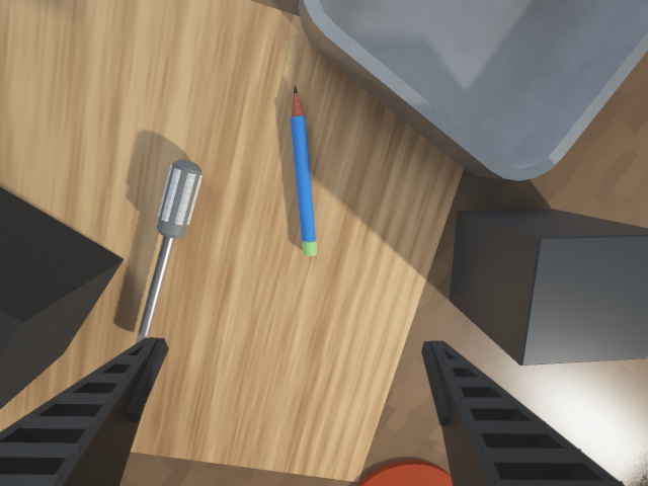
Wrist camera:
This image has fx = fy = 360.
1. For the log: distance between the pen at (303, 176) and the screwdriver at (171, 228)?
8.1 centimetres
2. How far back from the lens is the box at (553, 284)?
16.3 centimetres
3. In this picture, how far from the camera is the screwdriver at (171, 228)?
20.4 centimetres
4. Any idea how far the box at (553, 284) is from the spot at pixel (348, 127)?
13.6 centimetres
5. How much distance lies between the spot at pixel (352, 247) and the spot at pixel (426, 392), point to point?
12.6 centimetres
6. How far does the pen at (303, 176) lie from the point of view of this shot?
21.1 centimetres
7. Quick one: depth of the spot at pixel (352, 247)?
23.4 centimetres
